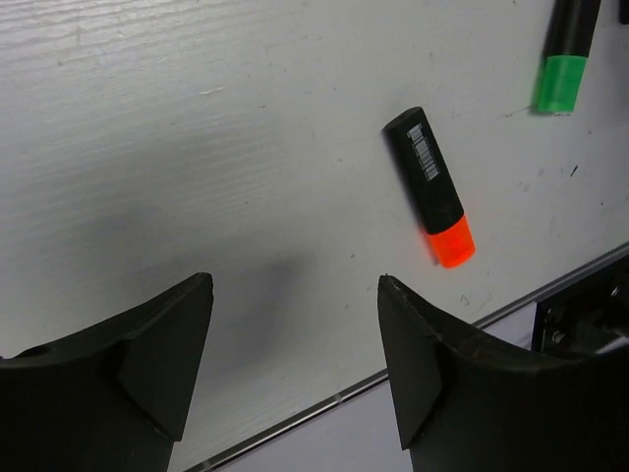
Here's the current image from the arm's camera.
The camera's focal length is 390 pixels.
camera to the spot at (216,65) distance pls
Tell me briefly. 6.5 in, roughly.
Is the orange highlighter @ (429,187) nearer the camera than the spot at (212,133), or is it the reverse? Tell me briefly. The spot at (212,133) is closer.
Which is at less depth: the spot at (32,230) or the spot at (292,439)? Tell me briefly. The spot at (32,230), it seems.
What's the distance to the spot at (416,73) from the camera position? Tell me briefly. 8.1 in.
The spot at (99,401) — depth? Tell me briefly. Close to 2.8 in.
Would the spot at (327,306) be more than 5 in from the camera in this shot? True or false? true
